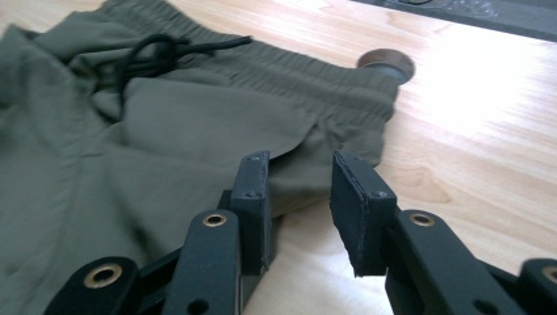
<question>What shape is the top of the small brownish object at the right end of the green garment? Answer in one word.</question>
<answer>Round</answer>
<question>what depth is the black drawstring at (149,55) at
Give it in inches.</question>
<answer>10.4 inches.</answer>
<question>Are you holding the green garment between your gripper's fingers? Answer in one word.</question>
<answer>No</answer>
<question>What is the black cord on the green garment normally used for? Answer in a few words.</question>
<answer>Tightening the waist</answer>
